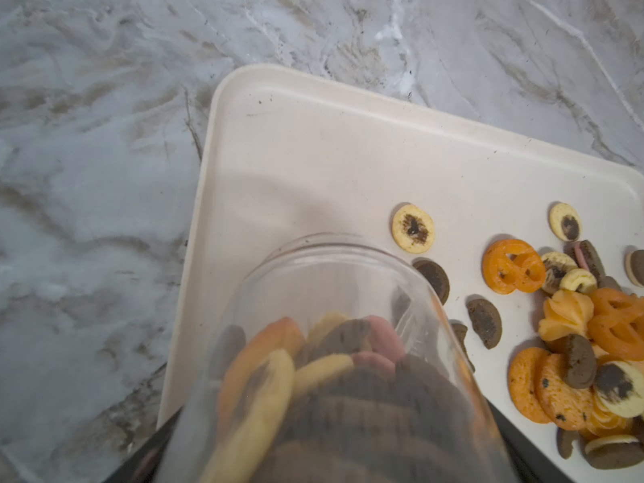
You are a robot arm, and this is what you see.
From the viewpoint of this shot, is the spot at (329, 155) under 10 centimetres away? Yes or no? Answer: No
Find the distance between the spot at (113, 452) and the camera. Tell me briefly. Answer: Seen from the camera, the spot at (113, 452) lies at a depth of 12.0 centimetres.
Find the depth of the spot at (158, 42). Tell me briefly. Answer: From the viewpoint of this photo, the spot at (158, 42) is 17.0 centimetres away.
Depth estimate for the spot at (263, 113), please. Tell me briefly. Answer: Relative to the camera, the spot at (263, 113) sits at a depth of 17.0 centimetres.
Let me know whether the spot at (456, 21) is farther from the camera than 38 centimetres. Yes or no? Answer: No
